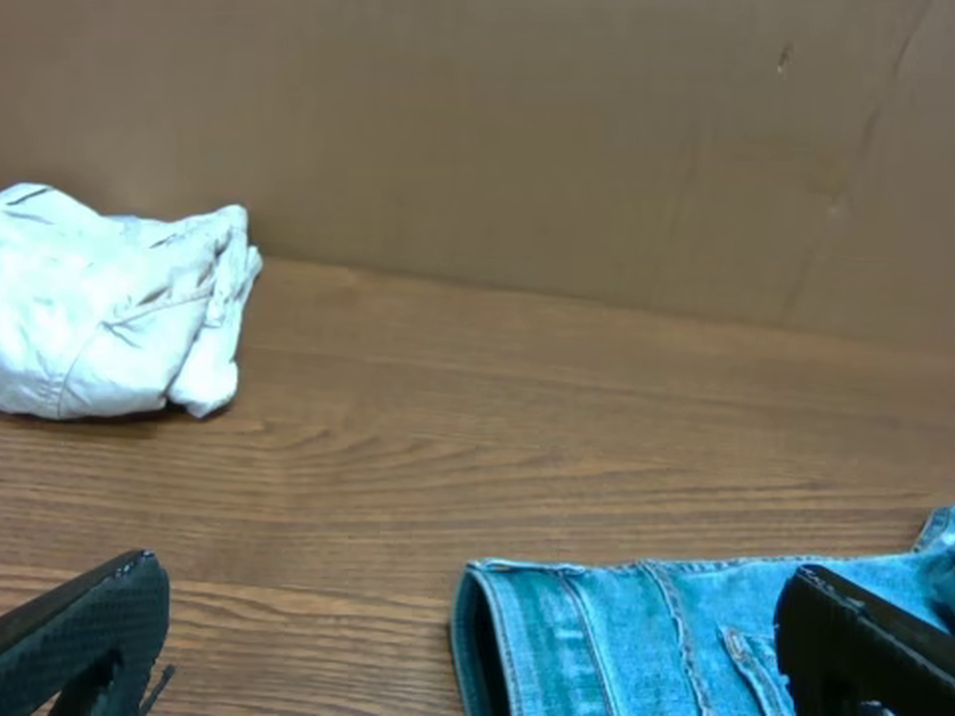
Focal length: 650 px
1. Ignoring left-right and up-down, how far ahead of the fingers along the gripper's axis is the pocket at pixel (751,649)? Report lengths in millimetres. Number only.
120
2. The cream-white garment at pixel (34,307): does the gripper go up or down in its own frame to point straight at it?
down
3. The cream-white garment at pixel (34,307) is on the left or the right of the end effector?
left
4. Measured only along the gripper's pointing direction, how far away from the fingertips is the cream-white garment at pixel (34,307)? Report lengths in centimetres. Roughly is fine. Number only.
27
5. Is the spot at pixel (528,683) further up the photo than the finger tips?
nope
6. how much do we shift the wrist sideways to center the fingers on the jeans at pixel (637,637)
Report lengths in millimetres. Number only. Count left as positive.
-63
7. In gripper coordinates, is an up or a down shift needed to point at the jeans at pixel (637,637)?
down
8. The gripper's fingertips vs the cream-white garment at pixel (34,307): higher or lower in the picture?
lower
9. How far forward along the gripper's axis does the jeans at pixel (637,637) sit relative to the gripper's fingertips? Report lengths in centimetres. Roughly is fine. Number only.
11
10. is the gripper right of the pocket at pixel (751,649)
nope
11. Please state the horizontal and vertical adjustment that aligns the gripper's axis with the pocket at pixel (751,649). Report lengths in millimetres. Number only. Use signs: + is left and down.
(-116, 157)
